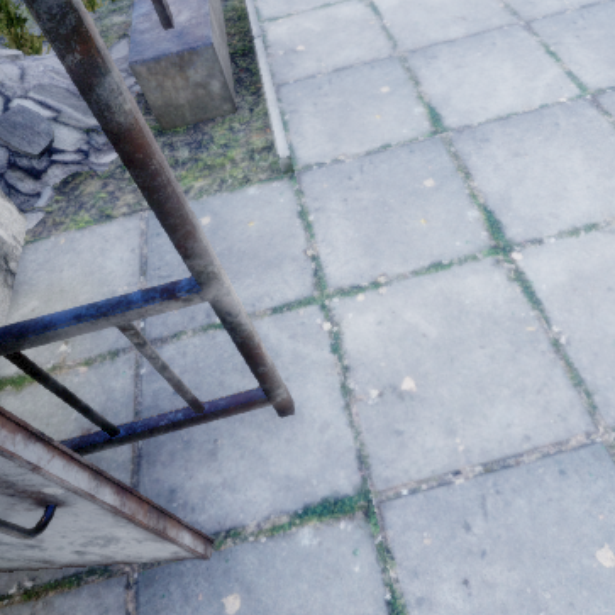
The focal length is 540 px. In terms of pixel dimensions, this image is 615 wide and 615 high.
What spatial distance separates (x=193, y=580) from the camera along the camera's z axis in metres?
2.36

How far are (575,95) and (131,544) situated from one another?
347 centimetres

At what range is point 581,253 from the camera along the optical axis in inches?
108

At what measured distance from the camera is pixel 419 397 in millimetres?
2534

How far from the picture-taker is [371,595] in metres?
2.20

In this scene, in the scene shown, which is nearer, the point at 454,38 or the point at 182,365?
the point at 182,365

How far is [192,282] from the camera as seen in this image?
173 cm

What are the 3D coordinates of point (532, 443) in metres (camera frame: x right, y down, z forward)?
(0.95, 0.54, 2.34)

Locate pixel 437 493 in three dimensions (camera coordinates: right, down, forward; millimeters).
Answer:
(534, 728, 2322)

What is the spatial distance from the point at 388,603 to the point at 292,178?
2.30 meters

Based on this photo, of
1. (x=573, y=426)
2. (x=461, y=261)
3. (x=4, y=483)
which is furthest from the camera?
(x=461, y=261)

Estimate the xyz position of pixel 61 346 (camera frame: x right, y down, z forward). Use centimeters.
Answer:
(-132, 18, 307)

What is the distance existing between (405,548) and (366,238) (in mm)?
1534

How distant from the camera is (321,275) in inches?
117

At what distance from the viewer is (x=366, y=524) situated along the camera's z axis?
232 cm

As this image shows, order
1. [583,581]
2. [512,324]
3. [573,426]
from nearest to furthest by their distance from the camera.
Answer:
[583,581], [573,426], [512,324]

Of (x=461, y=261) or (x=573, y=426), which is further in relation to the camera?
(x=461, y=261)

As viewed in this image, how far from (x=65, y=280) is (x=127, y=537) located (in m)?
1.86

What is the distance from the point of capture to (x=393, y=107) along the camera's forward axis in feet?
11.8

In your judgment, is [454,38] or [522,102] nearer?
[522,102]

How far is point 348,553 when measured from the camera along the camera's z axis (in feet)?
7.50

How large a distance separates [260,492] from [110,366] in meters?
1.05

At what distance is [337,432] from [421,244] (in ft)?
3.62
